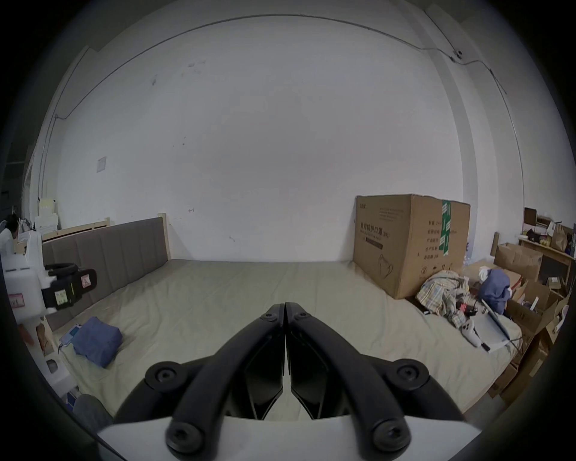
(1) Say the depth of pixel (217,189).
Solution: 1170 mm
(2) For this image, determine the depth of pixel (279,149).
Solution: 1126 mm
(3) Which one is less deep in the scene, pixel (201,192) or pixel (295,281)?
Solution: Pixel (295,281)
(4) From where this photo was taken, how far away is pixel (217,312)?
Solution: 612 mm
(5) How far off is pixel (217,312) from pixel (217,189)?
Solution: 879 mm
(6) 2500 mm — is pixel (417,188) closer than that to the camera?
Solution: Yes
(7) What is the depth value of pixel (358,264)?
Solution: 1157 mm
